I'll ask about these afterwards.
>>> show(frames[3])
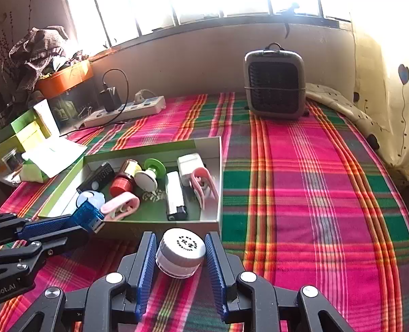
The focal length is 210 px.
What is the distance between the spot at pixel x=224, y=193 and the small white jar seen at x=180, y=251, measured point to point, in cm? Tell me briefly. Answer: About 15.2cm apart.
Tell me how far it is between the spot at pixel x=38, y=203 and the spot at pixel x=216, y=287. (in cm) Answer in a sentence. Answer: I get 38.7cm.
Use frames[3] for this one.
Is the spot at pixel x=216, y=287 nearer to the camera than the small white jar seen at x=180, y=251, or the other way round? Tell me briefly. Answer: Going with the spot at pixel x=216, y=287.
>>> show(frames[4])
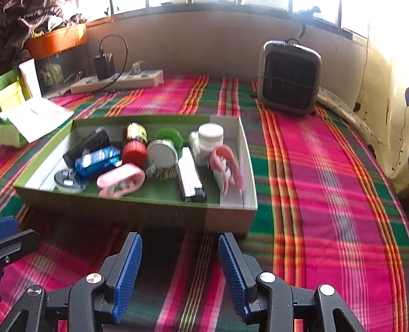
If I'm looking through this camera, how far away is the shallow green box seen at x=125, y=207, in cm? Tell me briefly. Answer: Around 15.2cm.
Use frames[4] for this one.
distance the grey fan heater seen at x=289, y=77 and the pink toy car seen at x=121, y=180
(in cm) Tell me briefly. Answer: Looks like 32.8cm.
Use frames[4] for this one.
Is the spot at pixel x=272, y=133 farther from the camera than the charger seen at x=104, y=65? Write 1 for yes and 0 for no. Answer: 0
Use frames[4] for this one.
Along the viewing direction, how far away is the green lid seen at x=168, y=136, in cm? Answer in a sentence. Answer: That's 23.3cm.
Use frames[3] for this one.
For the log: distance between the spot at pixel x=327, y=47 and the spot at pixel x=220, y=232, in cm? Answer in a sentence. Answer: I'd say 55.1cm.
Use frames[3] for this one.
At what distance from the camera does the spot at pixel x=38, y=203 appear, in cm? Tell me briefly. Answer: Approximately 29.6cm.
